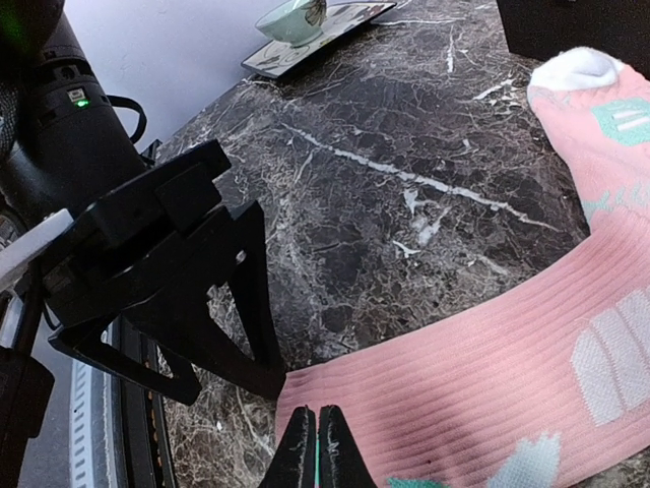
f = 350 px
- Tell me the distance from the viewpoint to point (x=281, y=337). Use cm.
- 18.6 cm
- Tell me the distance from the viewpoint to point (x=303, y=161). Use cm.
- 28.0 cm
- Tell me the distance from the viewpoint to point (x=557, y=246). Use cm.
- 13.6 cm
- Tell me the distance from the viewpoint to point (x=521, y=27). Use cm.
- 20.5 cm
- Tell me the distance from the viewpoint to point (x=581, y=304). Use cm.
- 11.4 cm
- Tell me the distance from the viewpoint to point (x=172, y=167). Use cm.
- 9.7 cm
